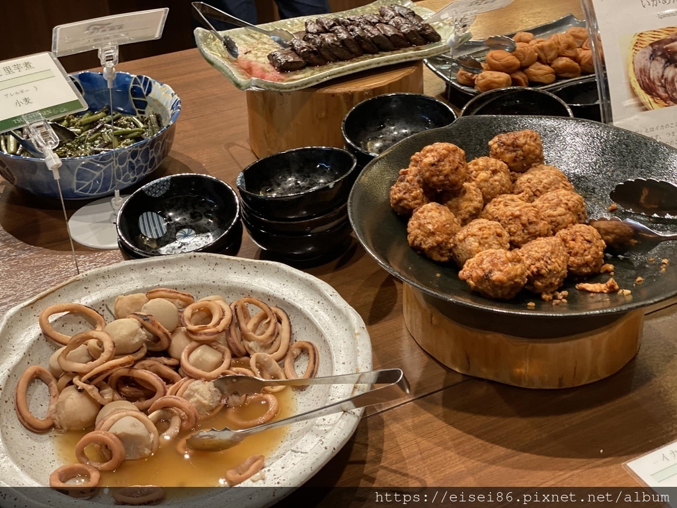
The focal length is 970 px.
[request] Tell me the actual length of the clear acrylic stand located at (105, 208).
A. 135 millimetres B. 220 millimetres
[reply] B.
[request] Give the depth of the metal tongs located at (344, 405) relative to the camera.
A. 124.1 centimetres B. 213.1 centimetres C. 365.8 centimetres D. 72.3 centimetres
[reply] D.
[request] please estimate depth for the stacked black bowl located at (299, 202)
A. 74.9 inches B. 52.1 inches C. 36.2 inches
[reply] C.
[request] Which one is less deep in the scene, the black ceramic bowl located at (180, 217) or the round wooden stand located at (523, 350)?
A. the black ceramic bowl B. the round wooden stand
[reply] B.
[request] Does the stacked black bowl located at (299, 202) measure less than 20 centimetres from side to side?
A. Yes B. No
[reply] A.
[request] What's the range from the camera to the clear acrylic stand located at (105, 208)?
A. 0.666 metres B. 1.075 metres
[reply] B.
